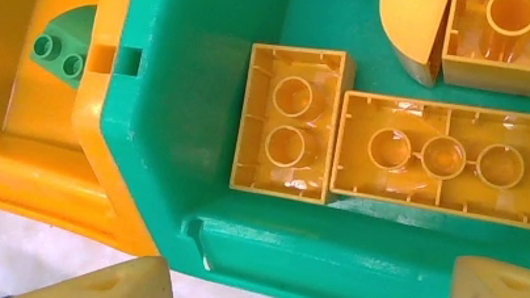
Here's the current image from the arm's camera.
> As the wrist camera sees it, which direction, left or right, brings the gripper toward contact with the yellow lego seen at 487,164?
right
> Splitting the photo down the middle, which half would be wrong to throw away if the yellow lego seen at 487,164 is needed, right or left?
right
